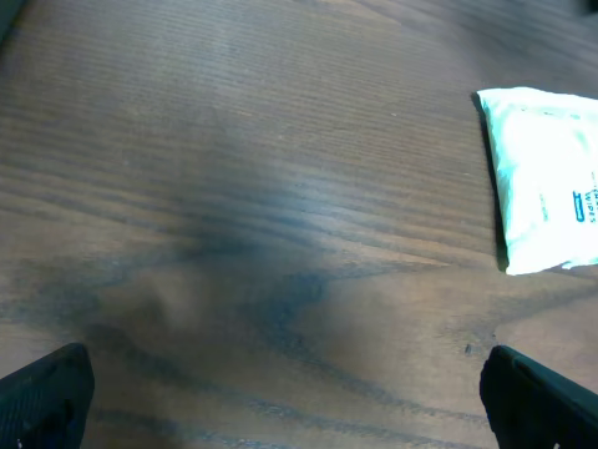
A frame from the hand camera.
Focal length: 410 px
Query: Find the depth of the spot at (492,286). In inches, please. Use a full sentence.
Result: The spot at (492,286) lies at roughly 9.0 inches from the camera.
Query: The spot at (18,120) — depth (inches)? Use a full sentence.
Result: The depth of the spot at (18,120) is 7.6 inches.
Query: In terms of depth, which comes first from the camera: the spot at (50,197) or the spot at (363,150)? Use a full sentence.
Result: Comparing how far the spot at (50,197) and the spot at (363,150) are from the camera, the nearer is the spot at (50,197).
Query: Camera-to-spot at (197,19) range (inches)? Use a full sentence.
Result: The camera sees the spot at (197,19) at a depth of 9.7 inches.
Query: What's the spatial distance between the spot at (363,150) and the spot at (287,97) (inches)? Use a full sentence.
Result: The vector from the spot at (363,150) to the spot at (287,97) has a length of 2.2 inches.
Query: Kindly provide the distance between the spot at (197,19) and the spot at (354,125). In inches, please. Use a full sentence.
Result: In the real scene, the spot at (197,19) and the spot at (354,125) are separated by 4.6 inches, point to point.
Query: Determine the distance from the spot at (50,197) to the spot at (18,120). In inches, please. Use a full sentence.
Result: The segment joining the spot at (50,197) and the spot at (18,120) has a length of 1.8 inches.
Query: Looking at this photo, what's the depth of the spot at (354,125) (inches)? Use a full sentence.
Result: The distance from the camera to the spot at (354,125) comes out to 9.7 inches.
